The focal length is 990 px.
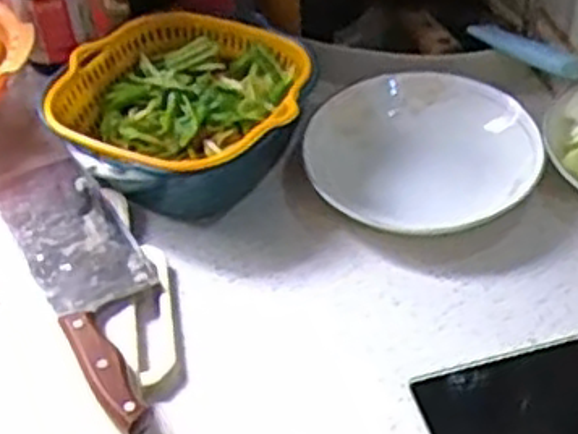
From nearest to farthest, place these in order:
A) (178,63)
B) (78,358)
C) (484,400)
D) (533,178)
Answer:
1. (78,358)
2. (533,178)
3. (178,63)
4. (484,400)

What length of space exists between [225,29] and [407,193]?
0.724 feet

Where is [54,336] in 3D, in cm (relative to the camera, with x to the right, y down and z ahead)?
(-17.2, 8.7, 71.9)

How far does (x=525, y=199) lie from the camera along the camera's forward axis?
0.773m

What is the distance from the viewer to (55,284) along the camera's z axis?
0.755 m

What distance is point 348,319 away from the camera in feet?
2.400

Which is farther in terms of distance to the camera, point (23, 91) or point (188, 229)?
point (23, 91)

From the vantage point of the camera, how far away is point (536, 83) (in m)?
0.900

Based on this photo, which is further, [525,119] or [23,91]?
[23,91]

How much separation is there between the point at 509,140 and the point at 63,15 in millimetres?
431

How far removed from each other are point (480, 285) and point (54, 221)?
34.5 cm

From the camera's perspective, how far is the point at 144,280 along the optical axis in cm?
75.8

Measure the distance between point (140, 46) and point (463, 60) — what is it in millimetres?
286

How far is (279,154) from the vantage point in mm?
836

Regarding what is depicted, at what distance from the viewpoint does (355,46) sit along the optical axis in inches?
35.80

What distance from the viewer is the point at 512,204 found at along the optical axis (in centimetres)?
77.4

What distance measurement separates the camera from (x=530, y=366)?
119.9cm

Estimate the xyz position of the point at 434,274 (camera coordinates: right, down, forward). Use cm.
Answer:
(11.2, 4.4, 76.1)

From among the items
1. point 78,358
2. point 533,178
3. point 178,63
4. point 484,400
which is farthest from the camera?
point 484,400

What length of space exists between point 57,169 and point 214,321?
219 millimetres

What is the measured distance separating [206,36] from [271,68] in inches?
2.60

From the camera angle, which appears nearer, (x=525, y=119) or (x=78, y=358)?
(x=78, y=358)

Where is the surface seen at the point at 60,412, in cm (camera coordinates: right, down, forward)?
(-15.6, 13.3, 66.8)
